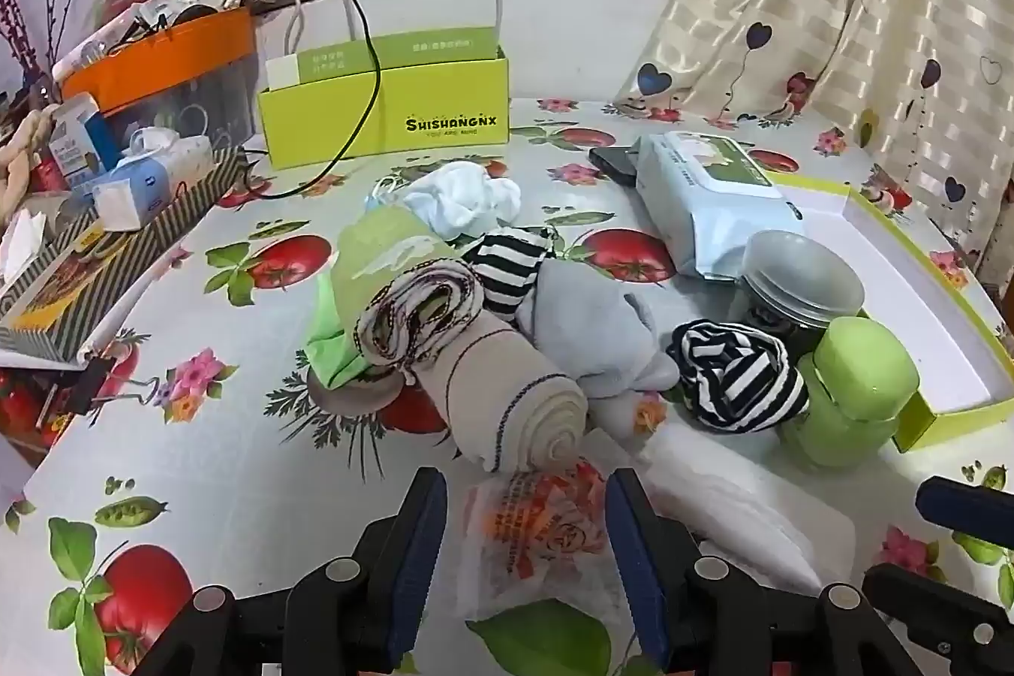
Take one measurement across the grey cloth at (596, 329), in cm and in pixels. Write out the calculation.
Physical size: about 8.1 cm
Endpoints: (538, 273), (661, 391)
Size in pixels = sqrt((661 - 538)^2 + (391 - 273)^2) = 170 px
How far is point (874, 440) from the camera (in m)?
0.162
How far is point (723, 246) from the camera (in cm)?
24.4
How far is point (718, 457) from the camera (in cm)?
16.4
